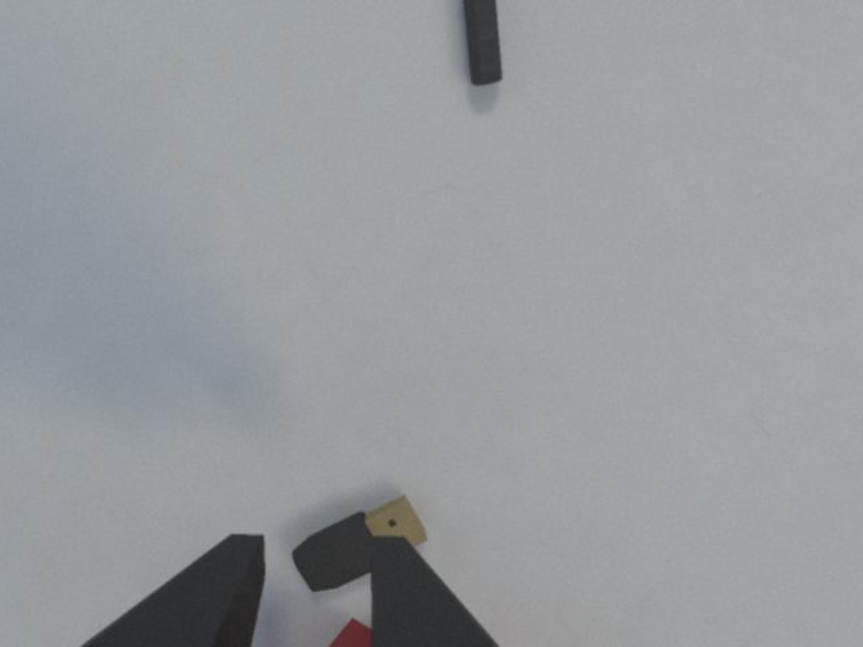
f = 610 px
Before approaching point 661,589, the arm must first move 4 in right and 1 in down.
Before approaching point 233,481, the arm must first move 1 in left and 0 in up.
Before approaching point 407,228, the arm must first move 1 in right and 3 in up.
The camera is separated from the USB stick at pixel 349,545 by 6 in.
